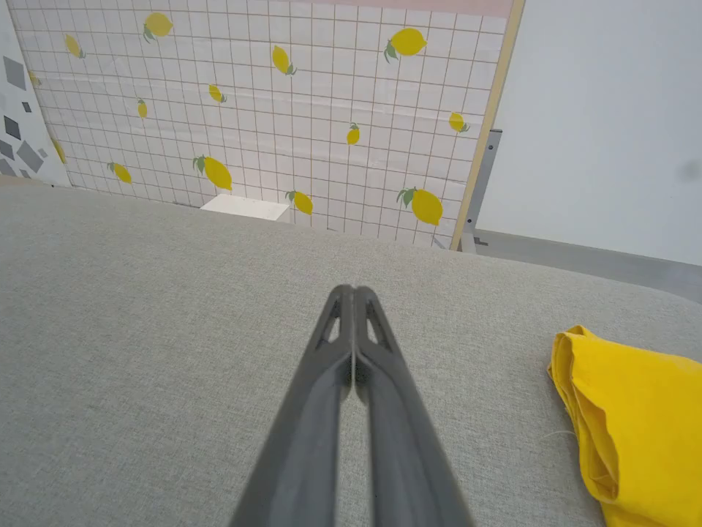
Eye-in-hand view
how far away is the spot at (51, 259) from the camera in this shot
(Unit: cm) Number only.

36.1

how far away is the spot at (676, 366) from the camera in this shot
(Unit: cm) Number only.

26.0

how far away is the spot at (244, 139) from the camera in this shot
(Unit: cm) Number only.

93.4

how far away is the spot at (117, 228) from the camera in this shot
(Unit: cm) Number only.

42.4

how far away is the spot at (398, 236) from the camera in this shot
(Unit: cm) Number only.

96.8

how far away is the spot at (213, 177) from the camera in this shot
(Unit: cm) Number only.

101.9

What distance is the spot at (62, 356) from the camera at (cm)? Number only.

26.3

